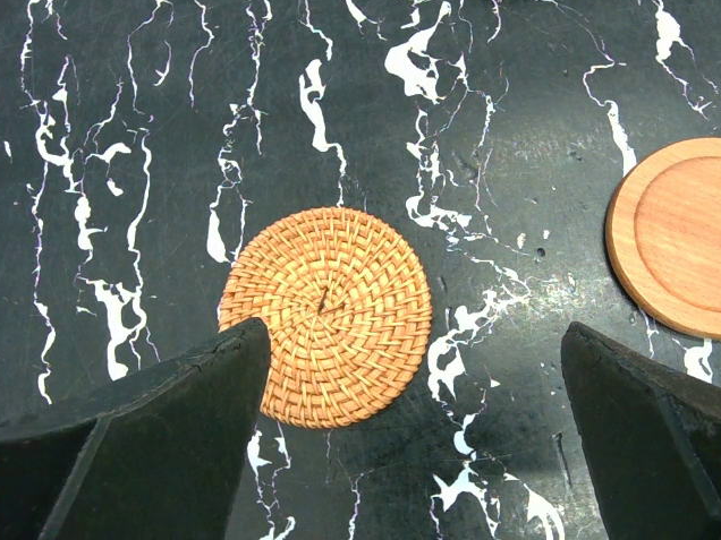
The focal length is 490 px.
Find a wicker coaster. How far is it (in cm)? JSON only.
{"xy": [325, 279], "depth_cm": 22.1}
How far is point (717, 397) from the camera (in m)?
0.087
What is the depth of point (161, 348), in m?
0.228
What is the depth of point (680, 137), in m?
0.225
